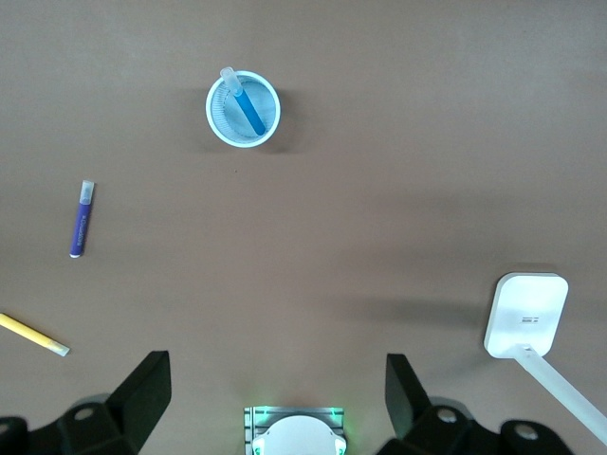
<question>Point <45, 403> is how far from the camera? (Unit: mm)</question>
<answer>702</answer>
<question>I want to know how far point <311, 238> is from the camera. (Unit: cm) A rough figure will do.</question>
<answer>61</answer>
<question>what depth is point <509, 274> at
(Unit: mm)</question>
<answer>629</answer>
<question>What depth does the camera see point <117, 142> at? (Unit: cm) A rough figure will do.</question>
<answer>55</answer>
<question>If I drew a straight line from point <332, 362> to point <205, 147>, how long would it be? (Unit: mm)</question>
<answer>443</answer>
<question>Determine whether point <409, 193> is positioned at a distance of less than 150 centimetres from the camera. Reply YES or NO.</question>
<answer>YES.</answer>
